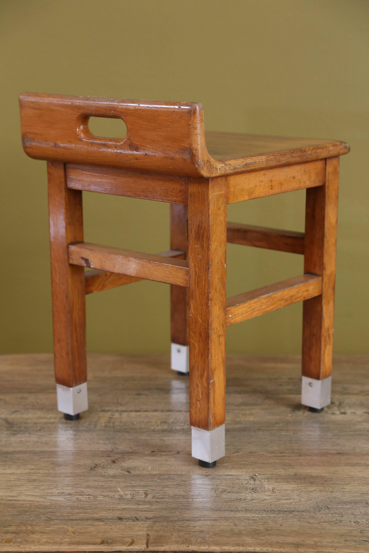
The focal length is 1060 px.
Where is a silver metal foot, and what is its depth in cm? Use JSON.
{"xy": [208, 443], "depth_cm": 139.5}
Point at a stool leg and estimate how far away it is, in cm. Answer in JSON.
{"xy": [206, 316], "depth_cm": 134.9}
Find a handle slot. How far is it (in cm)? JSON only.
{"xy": [106, 128], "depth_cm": 192.0}
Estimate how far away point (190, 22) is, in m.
1.87
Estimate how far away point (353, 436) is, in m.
1.50
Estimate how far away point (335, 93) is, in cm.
187.6
